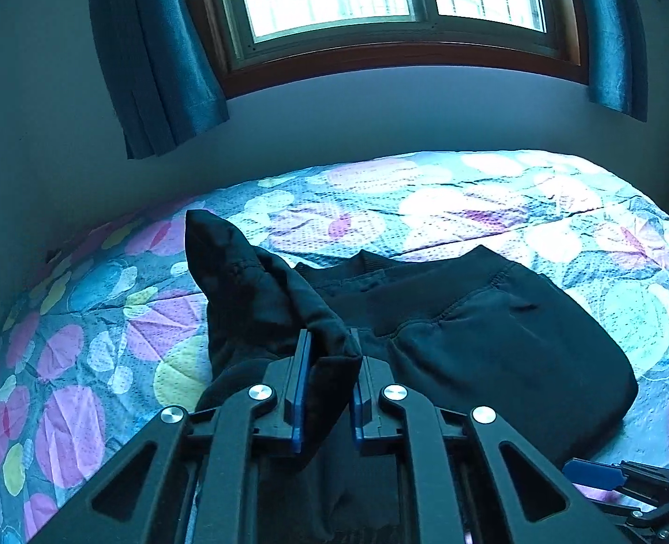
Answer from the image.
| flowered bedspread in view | yes |
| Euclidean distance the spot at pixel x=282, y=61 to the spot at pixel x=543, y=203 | 0.649 metres |
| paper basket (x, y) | not in view |
